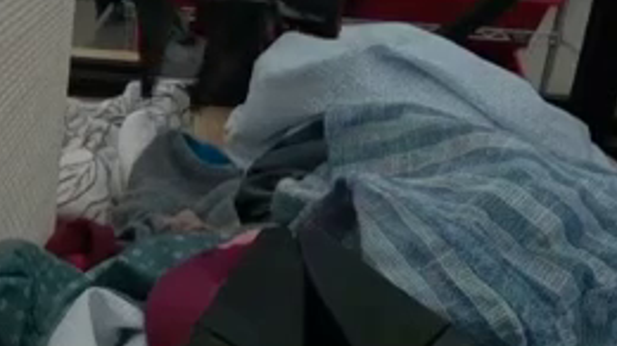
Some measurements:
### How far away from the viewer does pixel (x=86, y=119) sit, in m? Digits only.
0.552

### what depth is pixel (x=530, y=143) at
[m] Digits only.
0.285

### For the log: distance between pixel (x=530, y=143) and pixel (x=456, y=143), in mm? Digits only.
26

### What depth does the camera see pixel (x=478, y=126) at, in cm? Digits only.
29.3

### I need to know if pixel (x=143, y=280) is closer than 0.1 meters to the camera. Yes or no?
No.

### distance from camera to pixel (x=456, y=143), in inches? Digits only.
11.4

